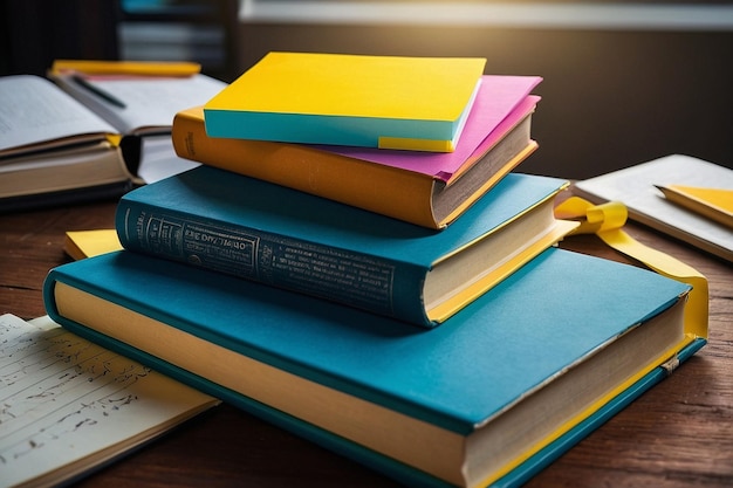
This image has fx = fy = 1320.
How much distance separates the camera from the teal hardcover book at (343, 240) (inches)? Round it.
25
How much distance separates the camera from the yellow book at (349, 100) (inches)? Round it.
28
How much distance separates the camera from the book spine at (275, 261) (inches)? Round it.
26
How much distance separates the camera from the spot at pixel (669, 201) (inches)? Round it.
35
How much distance separates the camera from the spot at pixel (48, 413) (inches)? Round it.
24
How much distance separates the camera from the spot at pixel (342, 253) (inches)? Round it.
25
